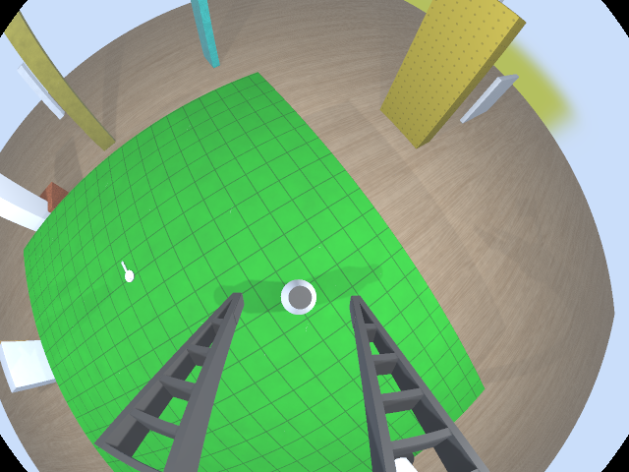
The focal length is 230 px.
Give me the range from the camera to the bottle @ (298, 297).
About 284 mm.
Give me the depth of the key @ (128, 273).
That's 392 mm.
Which one's further back, the surface at (85, 269) or the surface at (527, 166)?
The surface at (527, 166) is further.
I want the one farther from the camera, the surface at (490, 383) or the surface at (402, 298).
The surface at (490, 383) is further.
Is the distance from the camera to the surface at (287, 323) smaller than the distance from the camera to the surface at (355, 186)? Return a boolean.
True
Please tell me the depth of the surface at (254, 424) as seen from the camera.
Maybe 351 mm.
In the actual world, the surface at (85, 269) is how far from the key @ (128, 273)?
Approximately 171 mm.
